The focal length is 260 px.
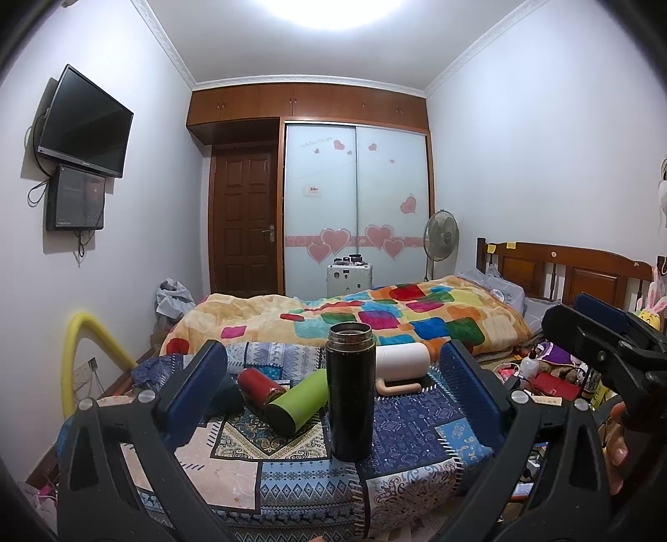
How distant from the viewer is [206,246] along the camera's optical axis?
2790 millimetres

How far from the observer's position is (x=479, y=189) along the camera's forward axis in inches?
67.63

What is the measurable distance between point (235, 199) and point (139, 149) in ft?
4.919

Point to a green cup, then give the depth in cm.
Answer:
(298,400), 37.9 cm

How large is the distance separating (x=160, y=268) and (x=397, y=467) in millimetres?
2153

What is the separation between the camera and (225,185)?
2741 millimetres

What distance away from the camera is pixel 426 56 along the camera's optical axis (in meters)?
1.603

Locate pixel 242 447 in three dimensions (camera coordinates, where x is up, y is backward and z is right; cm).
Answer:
(-28.1, -31.2, -14.4)

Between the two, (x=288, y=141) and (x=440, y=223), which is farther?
(x=288, y=141)

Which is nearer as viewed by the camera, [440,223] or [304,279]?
[440,223]

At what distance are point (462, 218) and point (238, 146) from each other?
2597 mm

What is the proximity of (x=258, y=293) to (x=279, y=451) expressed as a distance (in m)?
2.738

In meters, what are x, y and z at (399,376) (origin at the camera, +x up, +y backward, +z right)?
(-0.232, -0.505, 0.142)

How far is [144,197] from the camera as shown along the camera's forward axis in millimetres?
1468

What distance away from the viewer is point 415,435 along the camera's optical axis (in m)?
0.344

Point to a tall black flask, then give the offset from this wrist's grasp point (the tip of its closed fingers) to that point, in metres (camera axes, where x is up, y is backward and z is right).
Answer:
(349, 392), offset (-0.117, -0.158, 0.019)

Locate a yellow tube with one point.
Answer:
[68,354]

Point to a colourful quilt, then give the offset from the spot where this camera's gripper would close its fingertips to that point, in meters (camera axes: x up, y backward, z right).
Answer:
(375, 313), offset (-0.157, -0.952, 0.179)

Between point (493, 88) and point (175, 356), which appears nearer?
point (175, 356)

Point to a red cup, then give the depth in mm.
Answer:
(261, 386), 427 mm

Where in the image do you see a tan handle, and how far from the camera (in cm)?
[402, 390], 47.2 cm

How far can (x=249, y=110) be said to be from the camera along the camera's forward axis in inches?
82.12

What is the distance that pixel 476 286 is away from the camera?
1315mm
